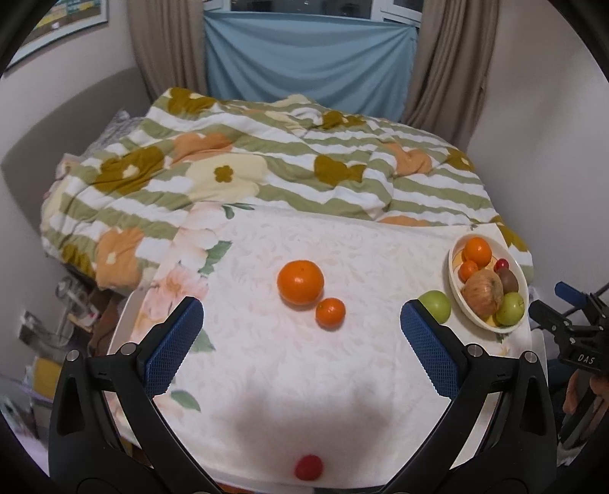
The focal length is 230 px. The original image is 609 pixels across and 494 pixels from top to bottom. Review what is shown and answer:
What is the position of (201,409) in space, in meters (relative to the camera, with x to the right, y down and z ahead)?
(-0.119, 0.210, 0.197)

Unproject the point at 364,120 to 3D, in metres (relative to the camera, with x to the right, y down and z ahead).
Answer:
(0.311, -0.570, 1.064)

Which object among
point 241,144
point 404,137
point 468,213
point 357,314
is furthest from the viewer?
point 404,137

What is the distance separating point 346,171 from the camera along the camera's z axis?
0.750m

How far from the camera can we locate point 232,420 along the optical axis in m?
0.194

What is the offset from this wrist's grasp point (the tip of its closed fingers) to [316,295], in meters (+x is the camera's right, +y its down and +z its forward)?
(0.017, 0.044, 0.152)

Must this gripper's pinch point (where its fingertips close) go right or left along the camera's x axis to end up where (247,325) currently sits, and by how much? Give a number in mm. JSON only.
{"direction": "left", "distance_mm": 71}

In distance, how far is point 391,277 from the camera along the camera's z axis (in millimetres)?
332

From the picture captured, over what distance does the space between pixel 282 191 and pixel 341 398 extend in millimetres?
594

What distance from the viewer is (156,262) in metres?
0.533

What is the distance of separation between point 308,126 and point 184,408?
109.5 cm

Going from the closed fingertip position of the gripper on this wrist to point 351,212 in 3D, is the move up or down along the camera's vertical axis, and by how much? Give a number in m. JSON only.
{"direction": "up", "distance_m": 0.087}

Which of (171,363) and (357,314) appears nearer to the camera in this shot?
(171,363)

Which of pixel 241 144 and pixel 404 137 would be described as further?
pixel 404 137

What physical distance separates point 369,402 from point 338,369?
60 mm

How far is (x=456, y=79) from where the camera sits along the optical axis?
0.925 meters

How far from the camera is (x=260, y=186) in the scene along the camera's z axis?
73.5 cm

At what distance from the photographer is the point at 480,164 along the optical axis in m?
1.008

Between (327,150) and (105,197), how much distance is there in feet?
2.942

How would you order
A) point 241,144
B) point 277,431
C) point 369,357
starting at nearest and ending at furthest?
point 277,431 < point 369,357 < point 241,144

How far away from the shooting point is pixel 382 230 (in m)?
0.393

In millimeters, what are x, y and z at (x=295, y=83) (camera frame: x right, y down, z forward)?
(-46, -954, 1275)

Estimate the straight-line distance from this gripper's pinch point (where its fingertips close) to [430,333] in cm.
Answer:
7.4

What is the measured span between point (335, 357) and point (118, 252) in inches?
26.09

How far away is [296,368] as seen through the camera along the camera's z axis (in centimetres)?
24.5

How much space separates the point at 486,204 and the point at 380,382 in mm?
865

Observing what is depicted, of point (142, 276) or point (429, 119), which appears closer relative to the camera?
point (142, 276)
